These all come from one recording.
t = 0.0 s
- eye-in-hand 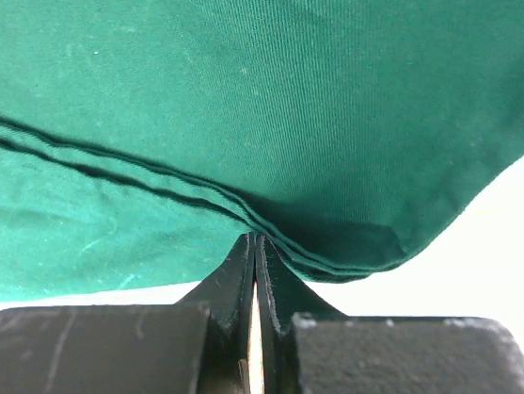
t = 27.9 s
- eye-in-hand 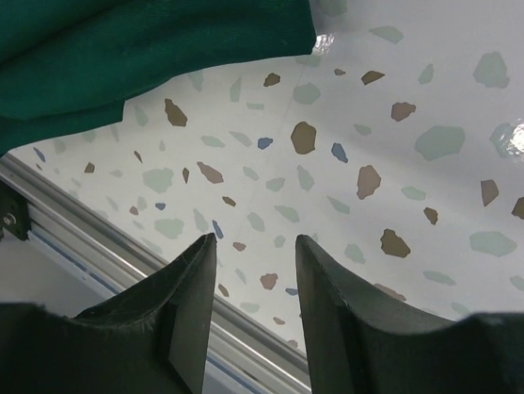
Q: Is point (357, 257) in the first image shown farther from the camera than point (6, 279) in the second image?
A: Nope.
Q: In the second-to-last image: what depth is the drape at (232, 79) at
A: 0.112 m.
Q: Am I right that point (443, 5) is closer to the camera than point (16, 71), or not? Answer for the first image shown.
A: Yep.
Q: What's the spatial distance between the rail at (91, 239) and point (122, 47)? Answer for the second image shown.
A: 0.246 m.
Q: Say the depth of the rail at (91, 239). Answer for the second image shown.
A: 0.363 m.
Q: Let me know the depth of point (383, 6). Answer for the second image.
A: 0.150 m.
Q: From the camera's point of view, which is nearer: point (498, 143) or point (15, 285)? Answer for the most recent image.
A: Point (498, 143).
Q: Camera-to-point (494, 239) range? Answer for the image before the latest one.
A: 0.133 m.
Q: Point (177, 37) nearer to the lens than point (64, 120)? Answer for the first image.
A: Yep.
